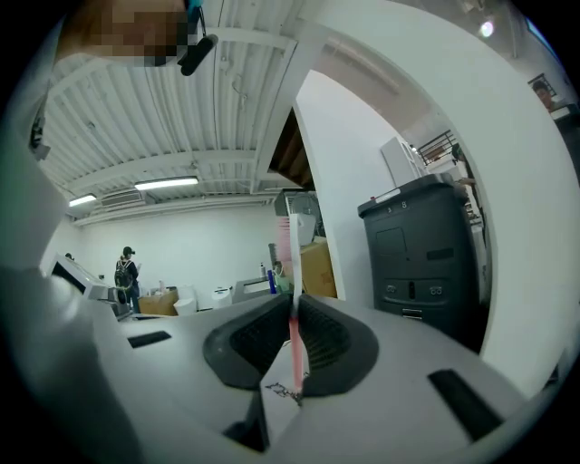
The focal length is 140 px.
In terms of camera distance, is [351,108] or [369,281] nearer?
[369,281]

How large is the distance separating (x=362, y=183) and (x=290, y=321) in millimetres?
1282

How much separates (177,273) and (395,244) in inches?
153.63

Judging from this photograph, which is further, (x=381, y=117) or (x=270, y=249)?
(x=270, y=249)

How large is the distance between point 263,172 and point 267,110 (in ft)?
4.215

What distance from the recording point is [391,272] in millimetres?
599

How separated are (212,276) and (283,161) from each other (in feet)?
9.736

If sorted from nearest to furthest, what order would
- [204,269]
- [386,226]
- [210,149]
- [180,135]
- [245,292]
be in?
[386,226] < [245,292] < [180,135] < [210,149] < [204,269]

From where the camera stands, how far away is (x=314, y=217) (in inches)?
75.36

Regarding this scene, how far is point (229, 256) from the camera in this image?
3.090 m

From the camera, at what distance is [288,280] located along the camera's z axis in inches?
41.11

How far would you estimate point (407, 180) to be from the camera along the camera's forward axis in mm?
1245

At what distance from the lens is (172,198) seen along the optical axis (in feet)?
9.601

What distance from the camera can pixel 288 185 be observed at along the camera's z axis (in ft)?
10.920

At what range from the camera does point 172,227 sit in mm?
2717

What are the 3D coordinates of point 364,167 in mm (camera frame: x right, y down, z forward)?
(697, -576, 1210)

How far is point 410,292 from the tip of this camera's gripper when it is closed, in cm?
72.9

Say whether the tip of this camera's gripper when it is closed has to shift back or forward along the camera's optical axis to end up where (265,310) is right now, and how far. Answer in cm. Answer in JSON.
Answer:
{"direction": "back", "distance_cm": 3.0}

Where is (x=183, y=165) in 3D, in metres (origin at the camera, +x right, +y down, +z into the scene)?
(-1.765, -0.952, 1.714)

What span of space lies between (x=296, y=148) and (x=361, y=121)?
1.047 meters

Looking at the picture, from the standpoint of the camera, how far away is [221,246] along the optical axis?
3079 millimetres

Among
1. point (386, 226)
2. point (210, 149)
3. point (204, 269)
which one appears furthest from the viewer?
point (204, 269)

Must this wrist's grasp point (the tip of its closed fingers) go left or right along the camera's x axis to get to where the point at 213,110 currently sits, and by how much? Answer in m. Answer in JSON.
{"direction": "left", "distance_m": 1.005}

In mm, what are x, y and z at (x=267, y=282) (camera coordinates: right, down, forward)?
(-294, 629, 1421)

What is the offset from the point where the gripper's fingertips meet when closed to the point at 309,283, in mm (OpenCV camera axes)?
(112, 352, 798)

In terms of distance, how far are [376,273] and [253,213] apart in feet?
10.959

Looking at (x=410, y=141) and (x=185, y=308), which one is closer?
(x=185, y=308)
